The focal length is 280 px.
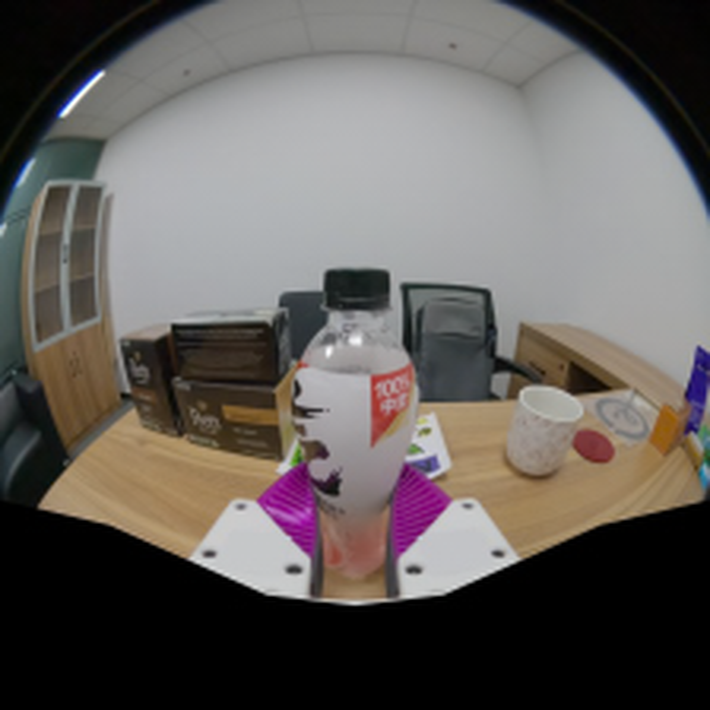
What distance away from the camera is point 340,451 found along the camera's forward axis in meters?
0.09

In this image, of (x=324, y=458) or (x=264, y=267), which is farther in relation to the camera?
(x=264, y=267)

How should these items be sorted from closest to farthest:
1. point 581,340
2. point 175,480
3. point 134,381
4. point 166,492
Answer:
1. point 166,492
2. point 175,480
3. point 134,381
4. point 581,340

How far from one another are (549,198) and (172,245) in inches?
96.28

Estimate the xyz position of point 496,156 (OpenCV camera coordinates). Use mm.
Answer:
(860, -1206, 1190)

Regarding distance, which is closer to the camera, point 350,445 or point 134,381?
point 350,445

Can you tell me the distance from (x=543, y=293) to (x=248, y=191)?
6.202ft

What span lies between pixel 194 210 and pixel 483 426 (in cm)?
180.4

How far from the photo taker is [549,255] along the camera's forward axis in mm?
1355

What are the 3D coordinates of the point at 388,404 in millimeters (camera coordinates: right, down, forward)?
(11, 17, 92)

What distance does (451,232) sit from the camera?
1365 mm

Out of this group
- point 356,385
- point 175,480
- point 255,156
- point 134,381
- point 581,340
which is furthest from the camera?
point 255,156

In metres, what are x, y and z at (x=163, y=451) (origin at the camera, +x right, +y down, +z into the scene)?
(-0.260, 0.132, 0.289)

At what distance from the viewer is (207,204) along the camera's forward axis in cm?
131.1

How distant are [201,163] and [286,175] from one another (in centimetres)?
63.4

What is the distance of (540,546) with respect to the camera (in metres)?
0.16

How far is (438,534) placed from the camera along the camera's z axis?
2.98 inches

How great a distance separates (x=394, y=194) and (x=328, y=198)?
360mm

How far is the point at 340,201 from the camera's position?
1327mm

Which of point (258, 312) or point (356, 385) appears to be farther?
point (258, 312)

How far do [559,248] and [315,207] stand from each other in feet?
4.82

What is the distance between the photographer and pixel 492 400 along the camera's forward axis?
1026mm

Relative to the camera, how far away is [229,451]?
0.31 m
